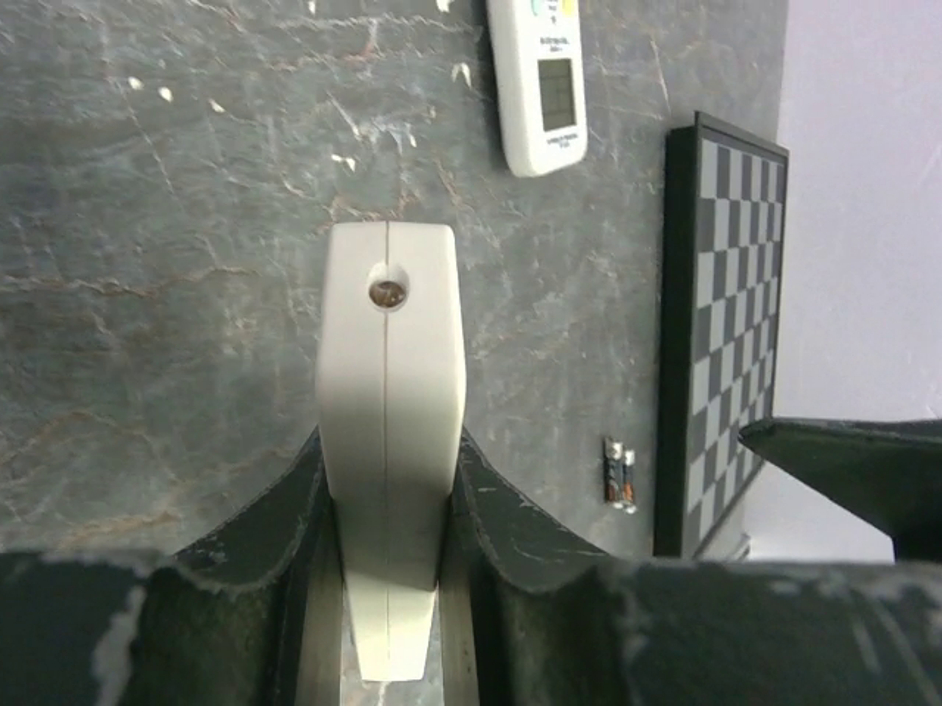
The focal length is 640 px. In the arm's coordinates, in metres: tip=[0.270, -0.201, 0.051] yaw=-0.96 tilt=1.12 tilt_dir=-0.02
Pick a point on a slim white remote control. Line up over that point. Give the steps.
Slim white remote control: pixel (536, 33)
Where the gripper would land: (275, 416)
Error right in the picture ~ 0.099 m
Error up in the picture ~ 0.129 m
Picture right, in the arm's axes = (cos(yaw), sin(yaw)) = (cos(-0.96), sin(-0.96)) = (0.574, -0.819)
Picture up, in the arm's axes = (-sin(yaw), cos(yaw)) = (0.819, 0.574)
Move = error right * picture right + error up * picture up = 0.099 * (0.574, -0.819) + 0.129 * (0.819, 0.574) = (0.162, -0.007) m
Goal = tip + move = (0.270, -0.201) + (0.162, -0.007) = (0.432, -0.208) m
Distance to move = sqrt(0.162**2 + (-0.007)**2) = 0.162 m
Lined up before moving (within 0.02 m)? 0.162 >= 0.02, so no
